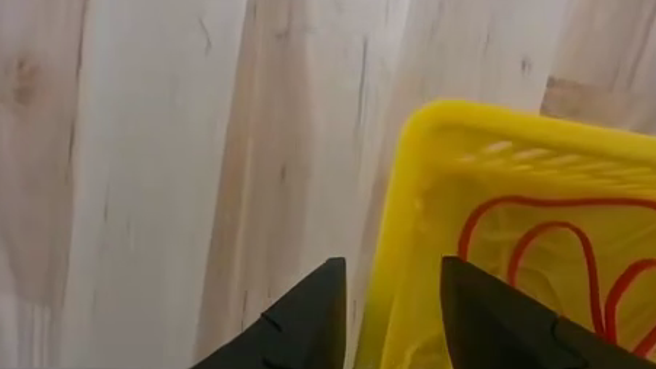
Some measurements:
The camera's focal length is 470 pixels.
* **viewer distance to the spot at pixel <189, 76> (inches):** 6
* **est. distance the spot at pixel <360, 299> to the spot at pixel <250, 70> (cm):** 8
